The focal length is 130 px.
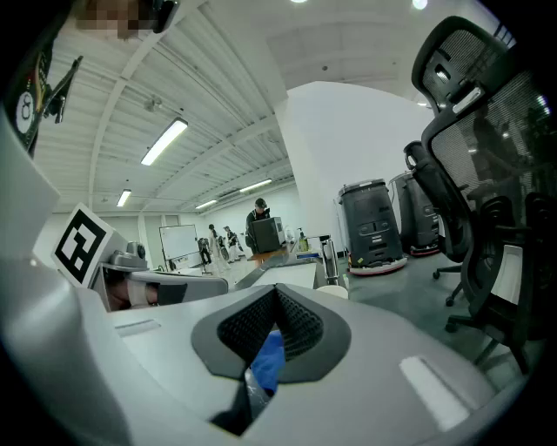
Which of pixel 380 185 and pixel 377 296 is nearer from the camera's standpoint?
pixel 377 296

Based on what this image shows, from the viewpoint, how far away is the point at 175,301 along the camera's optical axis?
94 mm

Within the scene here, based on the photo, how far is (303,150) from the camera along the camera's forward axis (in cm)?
134.0

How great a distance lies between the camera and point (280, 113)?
1.417 m

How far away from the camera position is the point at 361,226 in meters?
1.307

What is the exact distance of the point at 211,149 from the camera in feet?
7.844

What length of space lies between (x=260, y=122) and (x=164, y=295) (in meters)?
2.688

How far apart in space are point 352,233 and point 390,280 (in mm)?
658

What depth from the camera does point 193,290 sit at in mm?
111

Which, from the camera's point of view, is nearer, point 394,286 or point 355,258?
point 394,286

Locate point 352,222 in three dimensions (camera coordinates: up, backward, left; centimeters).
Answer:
(-1.9, -137.5, -83.3)

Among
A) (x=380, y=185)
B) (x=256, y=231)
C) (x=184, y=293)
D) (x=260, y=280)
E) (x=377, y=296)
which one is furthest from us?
(x=256, y=231)

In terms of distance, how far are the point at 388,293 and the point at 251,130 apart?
300.3cm

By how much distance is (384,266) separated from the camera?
1179 mm

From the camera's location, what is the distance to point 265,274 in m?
0.728

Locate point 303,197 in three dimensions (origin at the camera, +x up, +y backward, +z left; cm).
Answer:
(25.7, -140.3, -27.0)

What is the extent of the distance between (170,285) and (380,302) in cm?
136.6
